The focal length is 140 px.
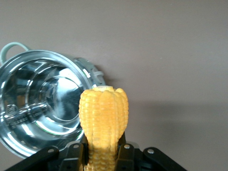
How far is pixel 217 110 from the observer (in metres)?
0.376

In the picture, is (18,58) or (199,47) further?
(199,47)

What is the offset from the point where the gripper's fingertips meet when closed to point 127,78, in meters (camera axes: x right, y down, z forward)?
(0.045, -0.082, 0.233)

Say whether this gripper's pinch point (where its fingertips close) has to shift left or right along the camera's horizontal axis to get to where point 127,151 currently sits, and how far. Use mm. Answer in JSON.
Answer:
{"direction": "right", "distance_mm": 21}

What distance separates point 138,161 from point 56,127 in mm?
329

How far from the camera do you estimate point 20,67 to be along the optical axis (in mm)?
304

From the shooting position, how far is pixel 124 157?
10.1 cm

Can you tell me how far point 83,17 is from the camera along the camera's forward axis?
399 millimetres

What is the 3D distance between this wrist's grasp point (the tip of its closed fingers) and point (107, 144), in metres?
0.042

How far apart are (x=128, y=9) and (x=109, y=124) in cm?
36.4

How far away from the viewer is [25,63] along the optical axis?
0.299m

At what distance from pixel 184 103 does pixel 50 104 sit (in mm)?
378

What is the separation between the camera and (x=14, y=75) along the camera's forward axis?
0.311 metres

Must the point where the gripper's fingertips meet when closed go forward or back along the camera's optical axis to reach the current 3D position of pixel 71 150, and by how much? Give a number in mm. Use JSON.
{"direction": "back", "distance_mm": 52}

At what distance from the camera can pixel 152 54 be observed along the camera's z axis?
1.262 ft

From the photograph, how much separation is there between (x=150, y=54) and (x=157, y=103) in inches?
5.53

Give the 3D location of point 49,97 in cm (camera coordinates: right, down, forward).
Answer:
(-18.7, 3.2, 39.1)

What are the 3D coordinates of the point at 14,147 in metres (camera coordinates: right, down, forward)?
(-0.227, 0.138, 0.309)

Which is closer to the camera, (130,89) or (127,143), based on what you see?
(127,143)

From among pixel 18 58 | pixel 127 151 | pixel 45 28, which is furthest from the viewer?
pixel 45 28

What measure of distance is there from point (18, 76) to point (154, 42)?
356 mm

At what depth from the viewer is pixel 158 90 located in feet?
1.278

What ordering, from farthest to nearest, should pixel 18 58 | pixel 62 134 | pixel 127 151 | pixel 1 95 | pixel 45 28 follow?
pixel 45 28
pixel 62 134
pixel 1 95
pixel 18 58
pixel 127 151

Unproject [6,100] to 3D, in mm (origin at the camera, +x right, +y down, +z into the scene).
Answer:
(-256, 33, 320)

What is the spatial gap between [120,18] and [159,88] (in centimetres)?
23.0

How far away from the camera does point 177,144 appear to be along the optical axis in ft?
1.289
